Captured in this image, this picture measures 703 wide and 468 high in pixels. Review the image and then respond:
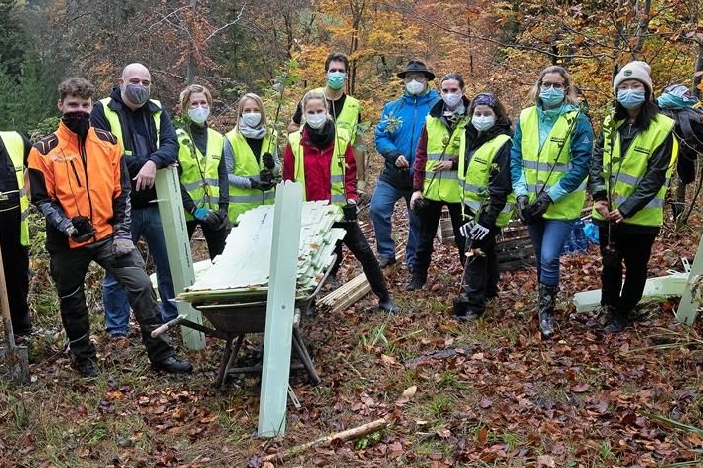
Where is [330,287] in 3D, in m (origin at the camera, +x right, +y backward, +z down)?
(-0.24, -7.58, 0.59)

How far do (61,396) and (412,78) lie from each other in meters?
4.61

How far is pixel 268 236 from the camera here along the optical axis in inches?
229

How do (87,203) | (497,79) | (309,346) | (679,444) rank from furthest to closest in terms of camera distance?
(497,79) > (309,346) > (87,203) > (679,444)

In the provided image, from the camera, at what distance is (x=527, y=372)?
17.5ft

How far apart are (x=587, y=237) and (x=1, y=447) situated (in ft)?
19.8

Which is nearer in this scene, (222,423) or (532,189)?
(222,423)

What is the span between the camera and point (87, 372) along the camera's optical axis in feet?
17.7

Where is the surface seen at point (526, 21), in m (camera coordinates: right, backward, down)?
(3.76, -14.35, -4.59)

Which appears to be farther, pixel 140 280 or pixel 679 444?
pixel 140 280

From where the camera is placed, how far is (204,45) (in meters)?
14.0

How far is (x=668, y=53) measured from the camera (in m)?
9.81

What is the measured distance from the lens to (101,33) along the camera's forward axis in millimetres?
17133

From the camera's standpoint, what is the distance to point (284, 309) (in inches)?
182

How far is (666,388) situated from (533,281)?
2.54 metres

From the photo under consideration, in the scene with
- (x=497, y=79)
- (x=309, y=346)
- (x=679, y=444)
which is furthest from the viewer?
(x=497, y=79)

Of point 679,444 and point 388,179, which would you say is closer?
point 679,444

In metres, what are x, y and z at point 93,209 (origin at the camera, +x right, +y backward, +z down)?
(-1.96, -5.00, -0.19)

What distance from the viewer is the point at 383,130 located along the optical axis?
7.41 m

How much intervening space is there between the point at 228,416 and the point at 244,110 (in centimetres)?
306

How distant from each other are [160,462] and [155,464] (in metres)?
0.03

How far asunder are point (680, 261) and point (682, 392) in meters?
2.88

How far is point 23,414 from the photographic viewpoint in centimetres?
473
